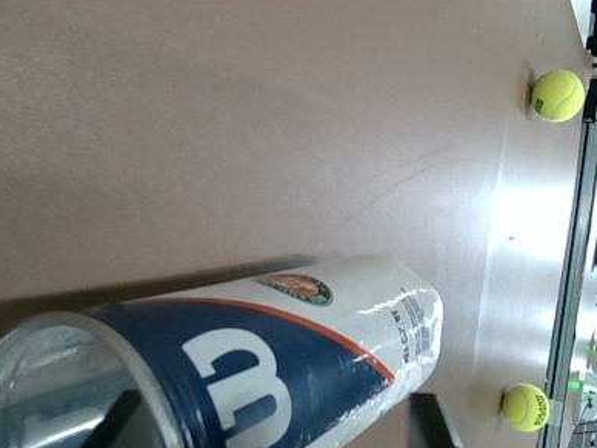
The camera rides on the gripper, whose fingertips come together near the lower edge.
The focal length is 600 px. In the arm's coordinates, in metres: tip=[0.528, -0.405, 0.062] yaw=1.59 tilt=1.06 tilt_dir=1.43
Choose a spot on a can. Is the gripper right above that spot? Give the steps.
Can: pixel (259, 374)
Spot straight below the gripper: (279, 438)
Error right in the image ≈ 0.001 m
Error up in the image ≈ 0.016 m
Image right, in the arm's axes = (cos(yaw), sin(yaw)) = (cos(1.59), sin(1.59)) = (-0.019, 1.000)
Image up, in the arm's axes = (-sin(yaw), cos(yaw)) = (-1.000, -0.019)
Move = error right × image right + error up × image up = 0.001 × (-0.019, 1.000) + 0.016 × (-1.000, -0.019) = (-0.016, 0.001) m
Goal = tip + move = (0.528, -0.405) + (-0.016, 0.001) = (0.512, -0.404) m
Distance to move = √((-0.016)² + 0.001²) = 0.016 m
Lined up (within 0.02 m)? 0.016 < 0.02, so yes
